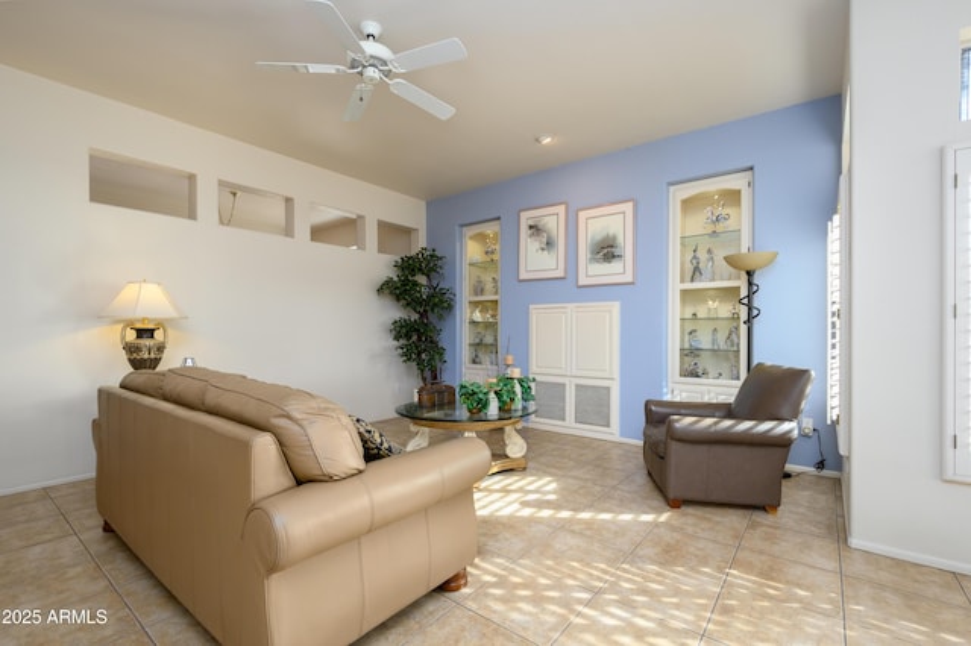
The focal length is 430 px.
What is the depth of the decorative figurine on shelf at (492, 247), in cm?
544.5
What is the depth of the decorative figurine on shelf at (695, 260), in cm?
403.5
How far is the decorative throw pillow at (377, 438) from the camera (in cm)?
162.9
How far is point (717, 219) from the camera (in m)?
3.957
